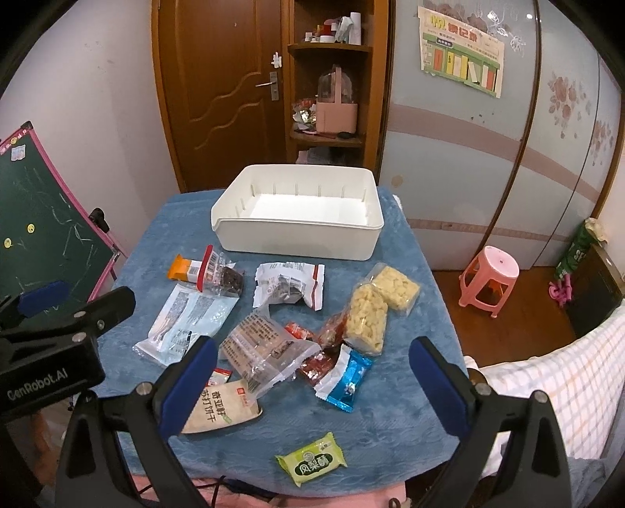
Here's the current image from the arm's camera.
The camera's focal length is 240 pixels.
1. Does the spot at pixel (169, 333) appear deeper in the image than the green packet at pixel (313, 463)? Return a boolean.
True
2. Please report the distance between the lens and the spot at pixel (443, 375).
Roughly 75 mm.
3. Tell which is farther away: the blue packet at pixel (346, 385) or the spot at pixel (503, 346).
The spot at pixel (503, 346).
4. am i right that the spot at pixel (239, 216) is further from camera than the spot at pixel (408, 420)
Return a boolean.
True
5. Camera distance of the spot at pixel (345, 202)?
Roughly 578 mm.
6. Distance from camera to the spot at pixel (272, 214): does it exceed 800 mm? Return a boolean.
False
